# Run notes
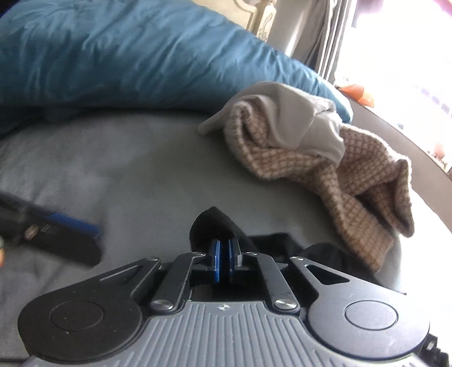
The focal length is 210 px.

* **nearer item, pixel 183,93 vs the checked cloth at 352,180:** checked cloth at 352,180
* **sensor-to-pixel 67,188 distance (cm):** 20.5
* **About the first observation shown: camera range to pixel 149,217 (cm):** 21.5
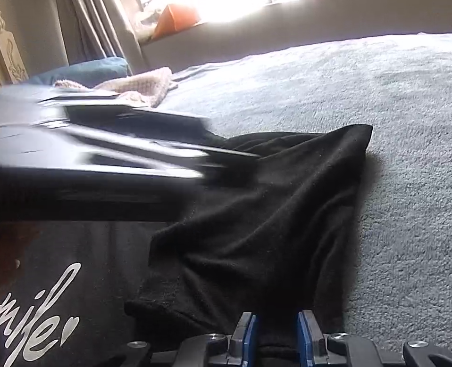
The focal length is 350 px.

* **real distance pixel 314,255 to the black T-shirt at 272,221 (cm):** 3.1
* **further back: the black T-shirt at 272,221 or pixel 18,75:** pixel 18,75
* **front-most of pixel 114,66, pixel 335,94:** pixel 335,94
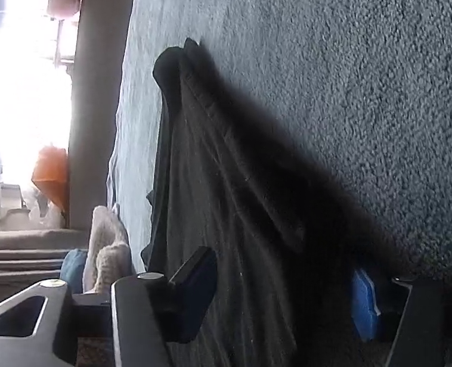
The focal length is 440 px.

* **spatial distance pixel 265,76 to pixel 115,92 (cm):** 151.1
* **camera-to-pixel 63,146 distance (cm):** 185.8
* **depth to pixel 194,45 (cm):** 28.1
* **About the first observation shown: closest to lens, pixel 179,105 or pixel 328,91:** pixel 179,105
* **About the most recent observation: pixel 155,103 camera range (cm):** 41.2
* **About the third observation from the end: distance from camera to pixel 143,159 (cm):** 28.2
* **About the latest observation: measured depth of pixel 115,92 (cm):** 159.6
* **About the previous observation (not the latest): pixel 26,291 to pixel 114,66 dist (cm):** 89.8
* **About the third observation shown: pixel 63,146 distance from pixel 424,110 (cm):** 192.7
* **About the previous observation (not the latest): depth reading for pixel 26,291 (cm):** 23.5
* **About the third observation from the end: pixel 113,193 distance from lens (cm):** 22.4
